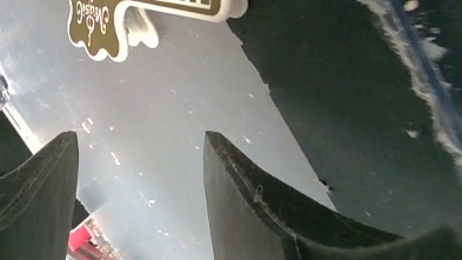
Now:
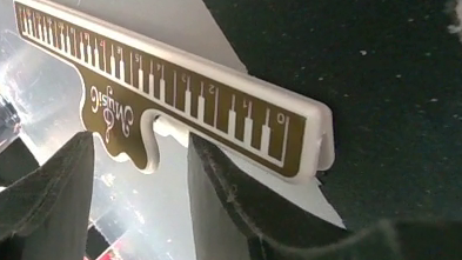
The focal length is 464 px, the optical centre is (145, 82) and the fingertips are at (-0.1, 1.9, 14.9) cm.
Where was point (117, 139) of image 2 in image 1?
[96, 38]
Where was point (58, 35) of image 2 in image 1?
out of view
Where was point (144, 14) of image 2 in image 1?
out of view
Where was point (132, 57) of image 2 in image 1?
out of view
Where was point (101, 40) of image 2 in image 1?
out of view
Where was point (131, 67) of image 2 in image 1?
out of view
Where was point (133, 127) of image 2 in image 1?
[109, 23]
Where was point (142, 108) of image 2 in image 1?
[115, 4]
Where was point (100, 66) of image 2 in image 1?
out of view
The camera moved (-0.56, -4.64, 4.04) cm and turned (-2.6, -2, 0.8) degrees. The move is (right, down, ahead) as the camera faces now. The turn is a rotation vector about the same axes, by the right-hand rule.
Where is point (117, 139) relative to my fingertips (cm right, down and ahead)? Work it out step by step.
In image 1: (96, 38)
Lens distortion: small
Without the rotation = (96, 38) rotated by (2.6, 2, -0.8) degrees = (111, 17)
Disparity in y = 17 - 139 = -122 px
Pixels from centre = 17 - 82 = -65 px
Depth = (focal length * move down - pixels from centre * move ahead) / disparity = (464 * (-4.64) - (-65) * 4.04) / (-122) = (-2152.96 - (-262.6)) / (-122) = -1890.36 / (-122) = 15.5 cm
Right of the camera = (x - centre x) * depth / focal length = (117 - 145) * 15.5 / 464 = -0.9 cm
Down from the camera = (y - centre y) * depth / focal length = (139 - 82) * 15.5 / 464 = 1.9 cm
From the fingertips = (right, down, depth) - fingertips = (-0.9, 1.9, 15.5) - (-0.1, 1.9, 14.9) = (-0.8, 0.0, 0.6) cm
Between the fingers? yes
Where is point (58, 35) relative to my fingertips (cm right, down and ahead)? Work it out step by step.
In image 1: out of view, so can't triangulate
Estimated depth ≈ 17.5 cm
Right of the camera = (x - centre x) * depth / focal length = (58 - 145) * 17.5 / 464 = -3.3 cm
Down from the camera = (y - centre y) * depth / focal length = (35 - 82) * 17.5 / 464 = -1.8 cm
From the fingertips = (right, down, depth) - fingertips = (-3.3, -1.8, 17.5) - (-0.1, 1.9, 14.9) = (-3.2, -3.7, 2.6) cm
Between the fingers? no
